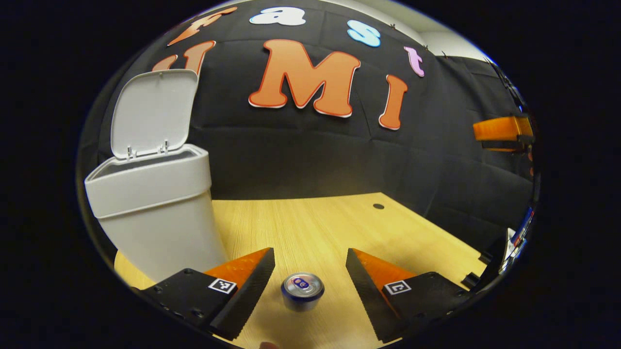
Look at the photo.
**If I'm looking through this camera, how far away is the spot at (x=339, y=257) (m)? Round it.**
Looks like 0.37m.

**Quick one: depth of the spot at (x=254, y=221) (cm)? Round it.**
Around 49cm.

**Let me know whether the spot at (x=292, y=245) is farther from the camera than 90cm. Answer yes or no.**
No

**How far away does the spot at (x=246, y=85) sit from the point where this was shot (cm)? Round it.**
Estimated at 37cm.

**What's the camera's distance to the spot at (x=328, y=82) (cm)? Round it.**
Looks like 45cm.

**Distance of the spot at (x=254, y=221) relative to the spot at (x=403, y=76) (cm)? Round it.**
Looks like 103cm.

